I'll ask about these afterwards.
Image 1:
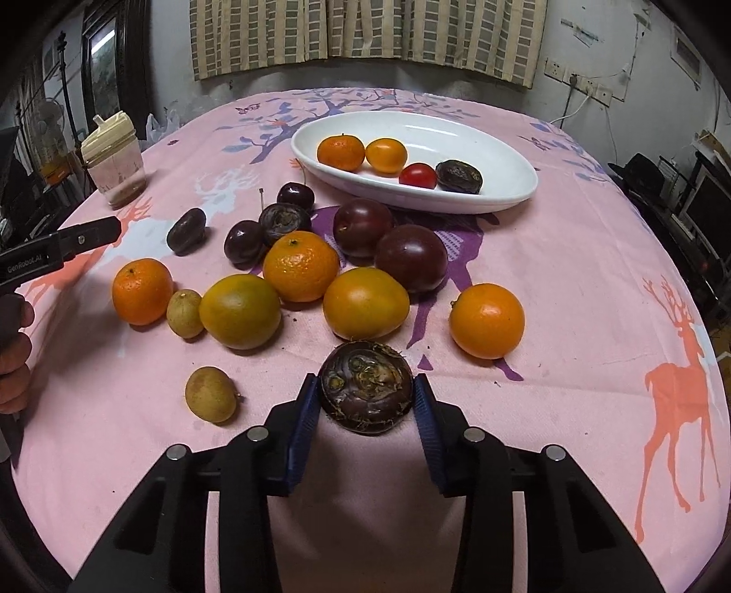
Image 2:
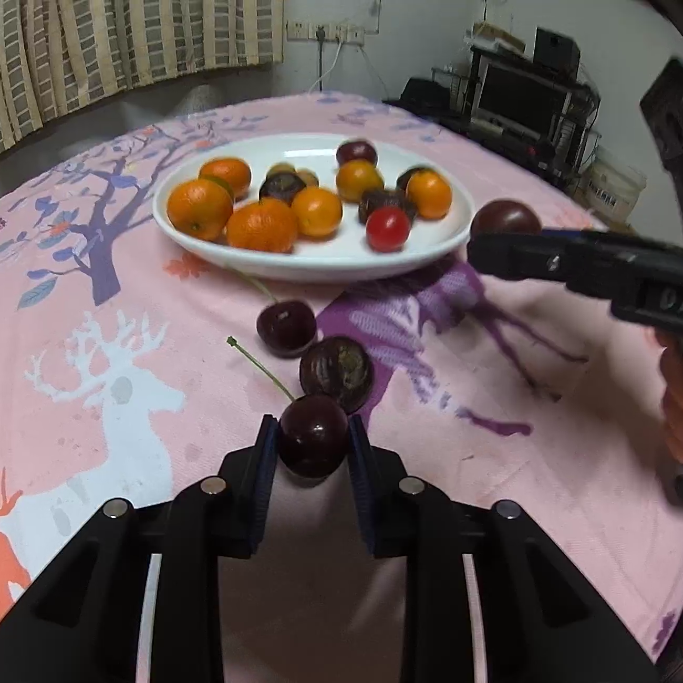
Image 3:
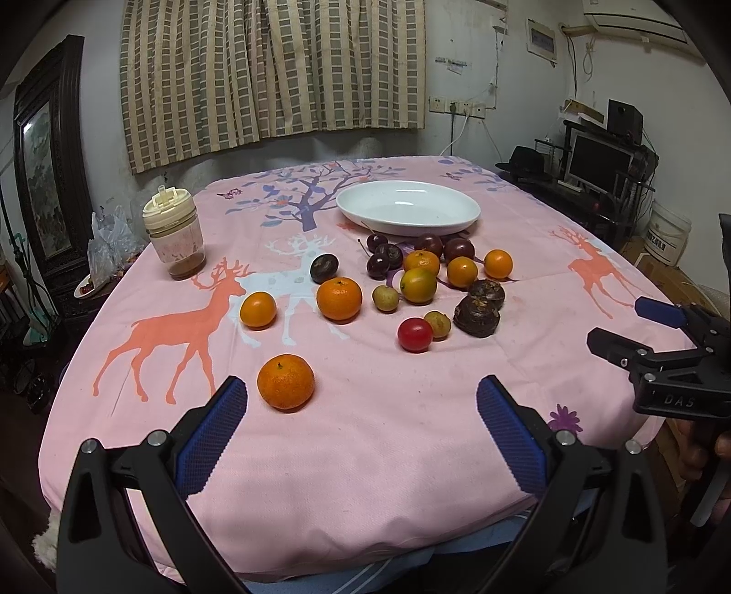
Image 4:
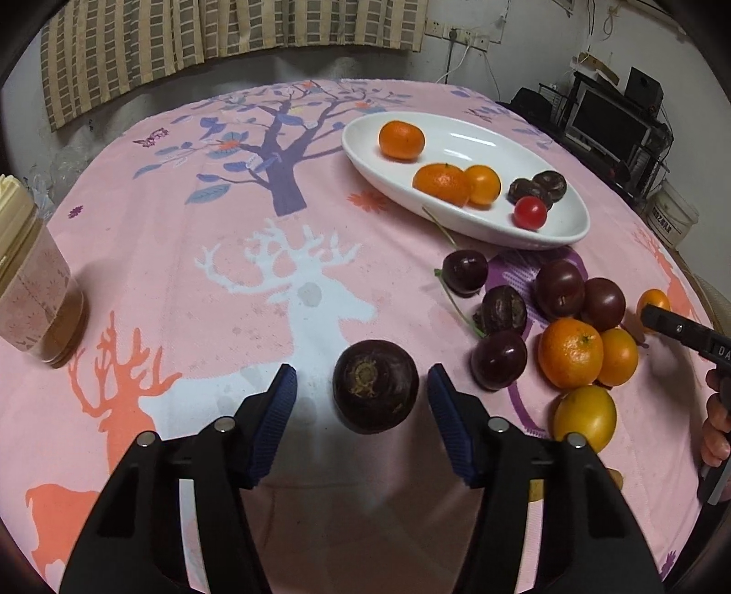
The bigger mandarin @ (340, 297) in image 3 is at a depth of twenty-seven centimetres.
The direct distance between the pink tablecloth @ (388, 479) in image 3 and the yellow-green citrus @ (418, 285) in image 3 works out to nineteen centimetres.
